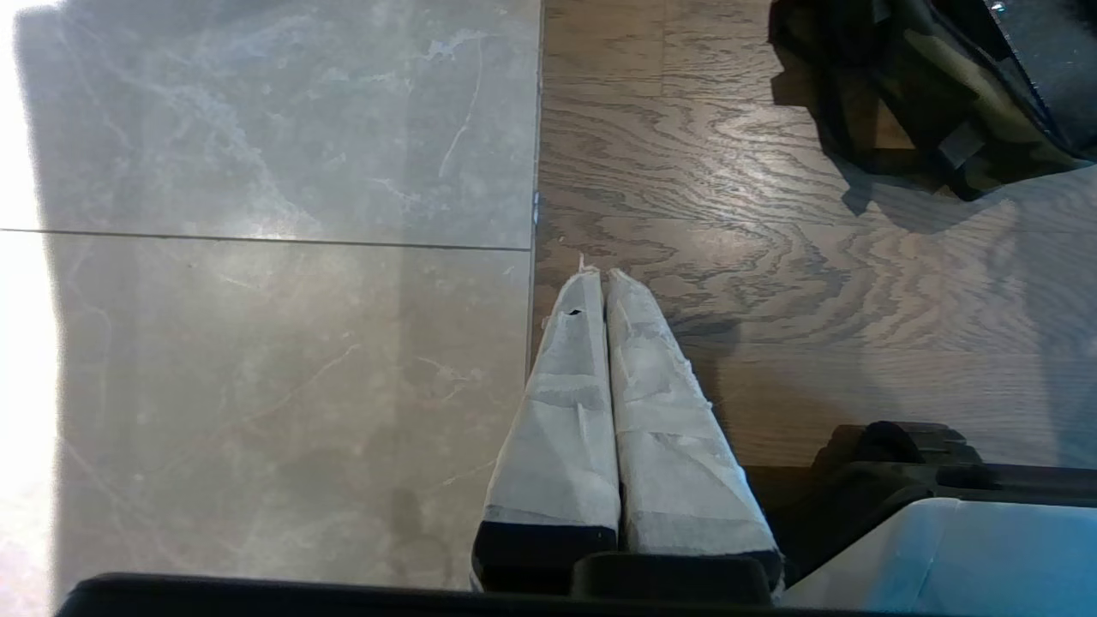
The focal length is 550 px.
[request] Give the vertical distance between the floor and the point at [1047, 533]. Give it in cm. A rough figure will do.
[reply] 25 centimeters
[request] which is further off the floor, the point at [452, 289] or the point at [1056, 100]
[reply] the point at [1056, 100]
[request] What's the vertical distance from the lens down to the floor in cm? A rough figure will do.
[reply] 59 centimeters
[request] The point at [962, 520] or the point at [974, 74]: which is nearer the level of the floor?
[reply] the point at [974, 74]
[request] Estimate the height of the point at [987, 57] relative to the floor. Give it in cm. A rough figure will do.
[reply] 15 centimeters
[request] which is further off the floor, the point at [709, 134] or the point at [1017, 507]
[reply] the point at [1017, 507]
